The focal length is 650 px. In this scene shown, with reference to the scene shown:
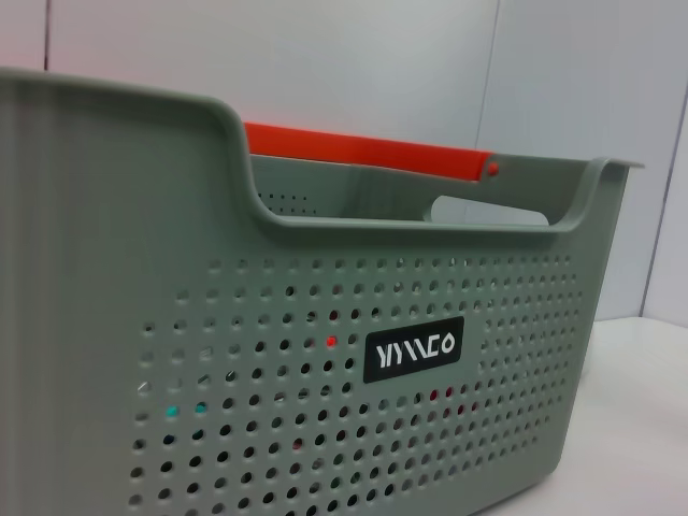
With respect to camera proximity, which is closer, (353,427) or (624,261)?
(353,427)

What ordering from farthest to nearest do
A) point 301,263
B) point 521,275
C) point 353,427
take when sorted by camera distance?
point 521,275, point 353,427, point 301,263

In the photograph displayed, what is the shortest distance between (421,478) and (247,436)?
0.335 ft

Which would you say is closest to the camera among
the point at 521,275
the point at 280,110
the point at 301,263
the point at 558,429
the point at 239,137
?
the point at 239,137

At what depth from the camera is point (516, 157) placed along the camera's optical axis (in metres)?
0.46

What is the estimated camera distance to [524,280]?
321 mm

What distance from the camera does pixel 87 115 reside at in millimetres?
186

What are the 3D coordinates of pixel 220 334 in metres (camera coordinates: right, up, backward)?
(-0.040, -0.025, -0.227)

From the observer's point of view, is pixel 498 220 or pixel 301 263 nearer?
pixel 301 263

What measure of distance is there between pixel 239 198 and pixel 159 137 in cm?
3.2

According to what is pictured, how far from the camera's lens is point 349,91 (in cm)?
55.5

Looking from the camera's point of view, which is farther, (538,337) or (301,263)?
(538,337)

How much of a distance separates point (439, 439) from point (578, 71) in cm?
54.4

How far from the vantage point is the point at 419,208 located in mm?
527

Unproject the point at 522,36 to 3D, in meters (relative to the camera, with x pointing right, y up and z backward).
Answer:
(0.183, 0.224, -0.653)

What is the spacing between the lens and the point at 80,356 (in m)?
0.20

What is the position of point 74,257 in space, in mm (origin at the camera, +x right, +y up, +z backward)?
(-77, 2, -194)

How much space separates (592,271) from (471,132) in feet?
1.02

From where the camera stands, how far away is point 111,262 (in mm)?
200

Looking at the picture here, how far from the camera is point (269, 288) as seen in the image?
23.3 cm

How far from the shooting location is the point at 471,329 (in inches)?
11.91

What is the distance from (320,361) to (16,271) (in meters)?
0.11

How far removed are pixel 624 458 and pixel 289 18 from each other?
401 millimetres
